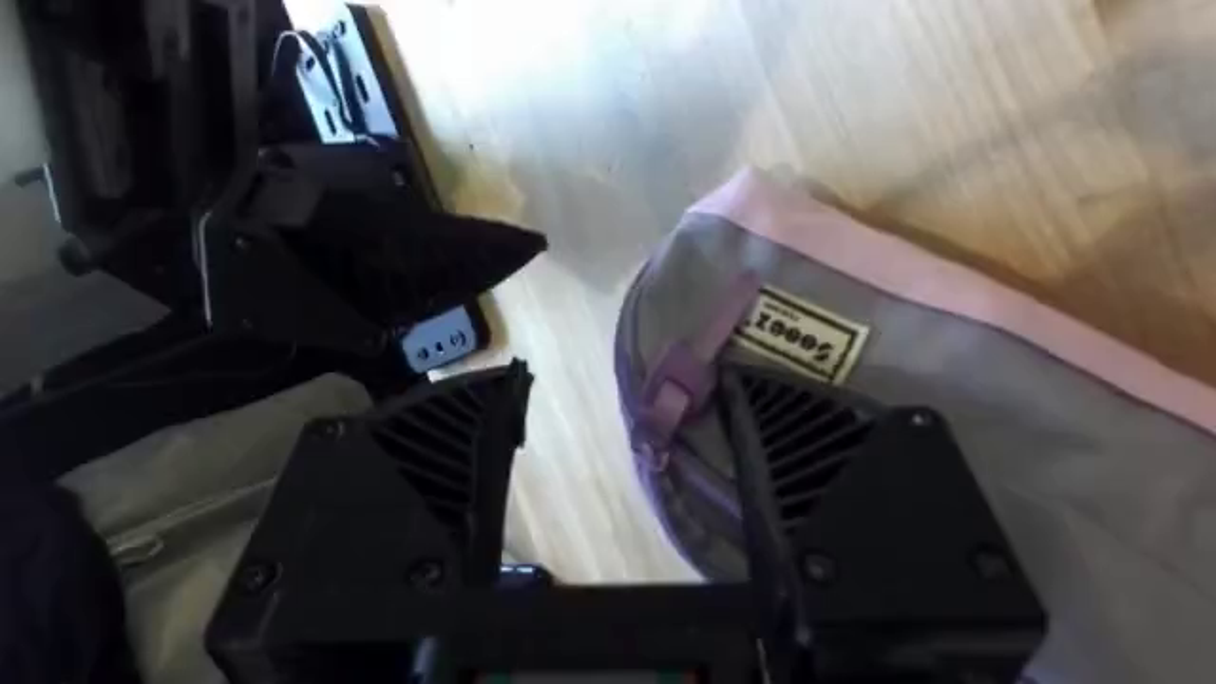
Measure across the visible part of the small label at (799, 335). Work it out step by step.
True span ≈ 3.5 cm
Edge pixels: (749, 314), (856, 359)
Apparent span = sqrt((856 - 749)^2 + (359 - 314)^2) = 116 px
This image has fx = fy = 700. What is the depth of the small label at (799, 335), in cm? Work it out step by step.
Distance from the camera = focal length * true span / apparent span = 700 * 3.5 / 116 = 21.1 cm
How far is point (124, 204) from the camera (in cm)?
17.5
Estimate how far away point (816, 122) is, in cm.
24.2
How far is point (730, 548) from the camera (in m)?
0.21
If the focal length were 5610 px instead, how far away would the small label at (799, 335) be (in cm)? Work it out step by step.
Distance from the camera = focal length * true span / apparent span = 5610 * 3.5 / 116 = 169.3 cm
